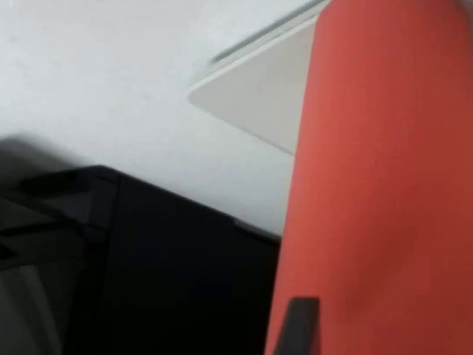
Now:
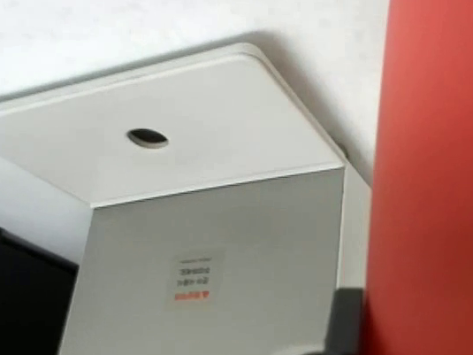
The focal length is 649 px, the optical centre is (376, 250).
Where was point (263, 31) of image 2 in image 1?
out of view
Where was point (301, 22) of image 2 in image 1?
out of view
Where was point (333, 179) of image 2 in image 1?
out of view
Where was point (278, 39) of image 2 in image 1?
out of view
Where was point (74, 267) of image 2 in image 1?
hidden
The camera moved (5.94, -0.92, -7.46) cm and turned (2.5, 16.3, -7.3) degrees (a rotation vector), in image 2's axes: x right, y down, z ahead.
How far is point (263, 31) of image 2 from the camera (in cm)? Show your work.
Same point in image 1: out of view, so can't triangulate
Depth by eye ≈ 28.9 cm
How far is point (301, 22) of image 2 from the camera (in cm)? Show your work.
Same point in image 1: out of view, so can't triangulate
Depth by eye ≈ 28.4 cm
